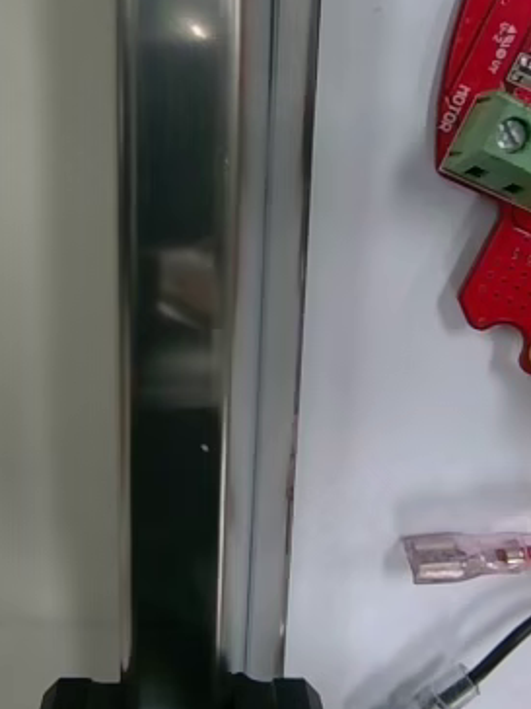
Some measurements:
line length the metal tray at (181, 195) to point (382, 184) (millimeters) = 43
the metal tray at (181, 195) depth estimate (millimeters) = 69
range to point (510, 236) (millimeters) = 107
